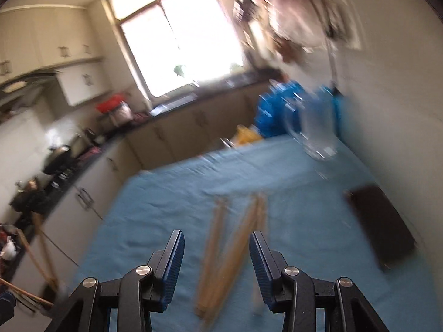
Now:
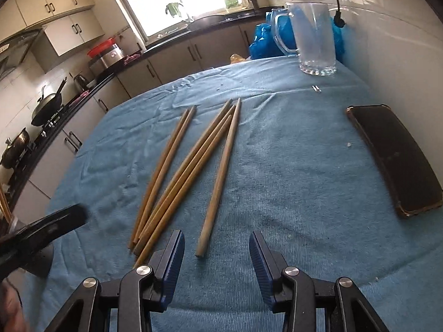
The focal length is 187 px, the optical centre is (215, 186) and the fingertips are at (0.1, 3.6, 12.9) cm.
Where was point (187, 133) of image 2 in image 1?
[225, 221]
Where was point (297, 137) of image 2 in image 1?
[311, 223]
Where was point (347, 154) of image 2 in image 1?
[347, 233]
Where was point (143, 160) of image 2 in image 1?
[190, 243]
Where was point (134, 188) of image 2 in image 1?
[189, 268]
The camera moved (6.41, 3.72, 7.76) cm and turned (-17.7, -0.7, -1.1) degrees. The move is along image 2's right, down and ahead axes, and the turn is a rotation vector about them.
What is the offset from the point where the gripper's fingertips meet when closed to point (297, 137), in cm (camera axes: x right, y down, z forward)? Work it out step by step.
Match in image 1: (311, 223)
Lens distortion: too large to triangulate
Depth by eye ≈ 19.3 cm
Right of the camera ≈ 9.3 cm
Down from the camera ≈ -5.6 cm
From the fingertips = (right, down, depth) - fingertips = (9.3, -5.6, 19.3) - (0.1, 3.6, 12.9) = (9.2, -9.2, 6.4) cm
Is that point where the fingertips would close? no
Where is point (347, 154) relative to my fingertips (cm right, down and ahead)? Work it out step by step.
Match in image 1: (347, 233)
Lens distortion: too large to triangulate
Depth by eye ≈ 15.9 cm
Right of the camera ≈ 13.9 cm
Down from the camera ≈ -3.5 cm
From the fingertips = (right, down, depth) - fingertips = (13.9, -3.5, 15.9) - (0.1, 3.6, 12.9) = (13.8, -7.1, 3.0) cm
Is that point where the fingertips would close? no
